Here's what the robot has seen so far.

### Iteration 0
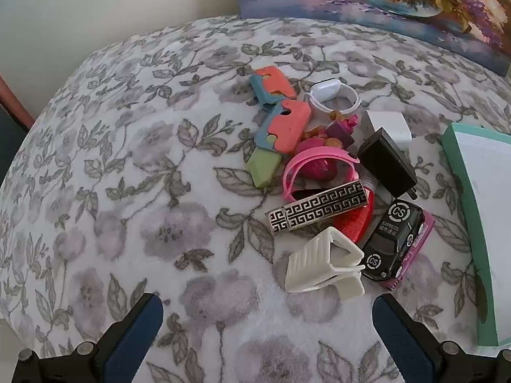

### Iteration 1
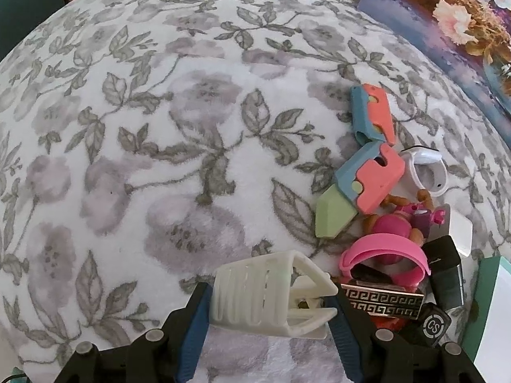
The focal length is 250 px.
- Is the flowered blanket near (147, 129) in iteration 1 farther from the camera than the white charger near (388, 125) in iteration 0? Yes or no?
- no
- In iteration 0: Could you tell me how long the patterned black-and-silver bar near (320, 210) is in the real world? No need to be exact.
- 8 centimeters
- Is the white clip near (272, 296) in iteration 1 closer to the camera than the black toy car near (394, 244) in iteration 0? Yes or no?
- yes
